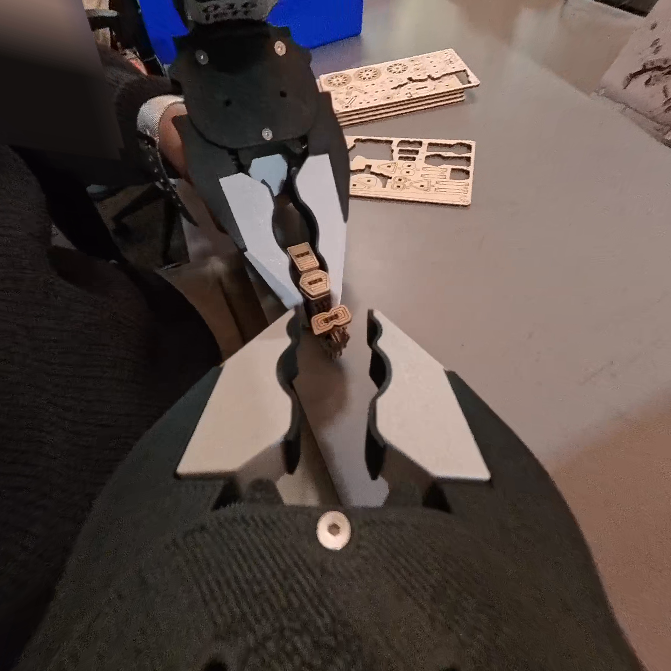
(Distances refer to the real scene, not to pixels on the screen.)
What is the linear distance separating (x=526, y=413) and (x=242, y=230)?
0.198m

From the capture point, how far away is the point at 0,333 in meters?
0.137

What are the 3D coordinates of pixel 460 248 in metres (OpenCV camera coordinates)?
(0.099, -0.069, 0.223)

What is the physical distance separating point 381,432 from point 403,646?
38 millimetres

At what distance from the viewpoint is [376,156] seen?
0.285 meters

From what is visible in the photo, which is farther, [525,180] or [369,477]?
[525,180]

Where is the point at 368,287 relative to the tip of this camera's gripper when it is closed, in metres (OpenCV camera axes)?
(0.025, -0.022, 0.063)

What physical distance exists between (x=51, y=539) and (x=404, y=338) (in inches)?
7.34

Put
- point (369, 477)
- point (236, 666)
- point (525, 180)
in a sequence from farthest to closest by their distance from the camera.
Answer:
point (525, 180)
point (369, 477)
point (236, 666)

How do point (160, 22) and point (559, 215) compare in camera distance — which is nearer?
point (559, 215)

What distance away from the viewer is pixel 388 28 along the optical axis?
415mm

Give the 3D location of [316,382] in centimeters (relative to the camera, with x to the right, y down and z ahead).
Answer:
(-1.3, 3.1, 18.5)

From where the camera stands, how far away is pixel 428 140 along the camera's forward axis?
28.3 cm

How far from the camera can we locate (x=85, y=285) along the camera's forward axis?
19.1 cm

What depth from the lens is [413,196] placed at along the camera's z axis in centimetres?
25.0

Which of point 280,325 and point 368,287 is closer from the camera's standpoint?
point 280,325

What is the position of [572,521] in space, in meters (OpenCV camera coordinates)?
(0.046, 0.036, 0.055)

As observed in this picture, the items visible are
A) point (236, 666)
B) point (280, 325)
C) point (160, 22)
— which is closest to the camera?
point (236, 666)

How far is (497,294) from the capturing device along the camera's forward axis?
202 mm

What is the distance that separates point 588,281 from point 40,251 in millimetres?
359

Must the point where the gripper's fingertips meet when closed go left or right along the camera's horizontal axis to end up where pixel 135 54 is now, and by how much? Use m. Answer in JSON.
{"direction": "left", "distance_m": 0.534}

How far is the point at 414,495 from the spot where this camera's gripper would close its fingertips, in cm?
10.7

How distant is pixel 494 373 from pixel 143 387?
220 millimetres

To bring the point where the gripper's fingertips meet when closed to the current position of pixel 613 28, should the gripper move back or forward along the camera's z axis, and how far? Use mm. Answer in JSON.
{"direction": "forward", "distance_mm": 198}

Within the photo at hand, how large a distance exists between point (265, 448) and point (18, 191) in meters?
0.243

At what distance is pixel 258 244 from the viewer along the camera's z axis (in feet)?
0.555

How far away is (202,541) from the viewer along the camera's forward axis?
0.159 feet
